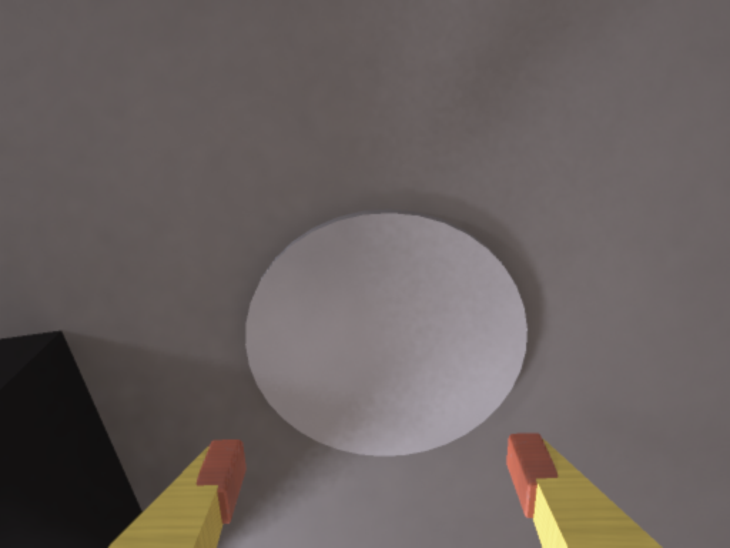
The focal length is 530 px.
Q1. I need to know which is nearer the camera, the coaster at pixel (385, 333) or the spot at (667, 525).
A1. the coaster at pixel (385, 333)

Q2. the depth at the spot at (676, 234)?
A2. about 16.8 centimeters

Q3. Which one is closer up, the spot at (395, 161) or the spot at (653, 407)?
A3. the spot at (395, 161)

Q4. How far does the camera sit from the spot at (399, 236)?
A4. about 16.4 centimeters

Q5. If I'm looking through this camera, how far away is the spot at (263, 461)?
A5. about 20.7 centimeters

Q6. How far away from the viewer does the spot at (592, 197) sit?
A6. about 16.3 centimeters

